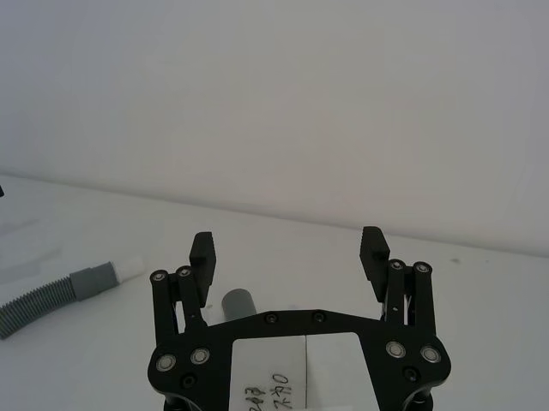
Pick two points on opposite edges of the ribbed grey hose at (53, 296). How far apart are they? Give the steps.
Physical size ≈ 2.6 cm
Opposite edges: (47, 283), (59, 308)
Size in the image = √((59 - 47)² + (308 - 283)²) = 28 px
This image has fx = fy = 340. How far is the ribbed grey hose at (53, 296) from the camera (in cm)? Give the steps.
Distance from the camera = focal length × physical size / size in the image = 340 × 2.6 / 28 = 31.6 cm
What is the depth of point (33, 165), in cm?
49.5
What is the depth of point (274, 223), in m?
0.437
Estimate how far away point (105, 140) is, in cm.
45.0
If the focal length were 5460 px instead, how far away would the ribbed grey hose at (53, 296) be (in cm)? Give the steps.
Distance from the camera = focal length × physical size / size in the image = 5460 × 2.6 / 28 = 507.0 cm
